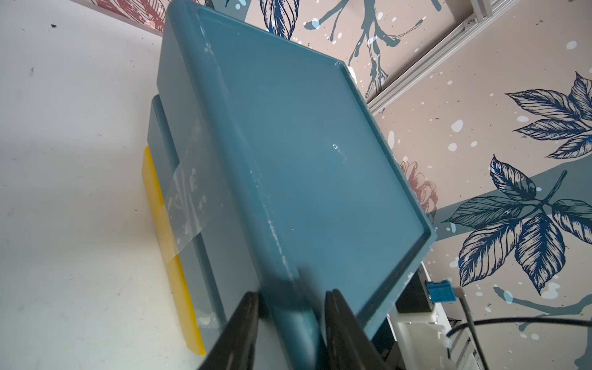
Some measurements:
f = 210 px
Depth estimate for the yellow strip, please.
About 8.6 inches
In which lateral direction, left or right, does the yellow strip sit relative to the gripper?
Left
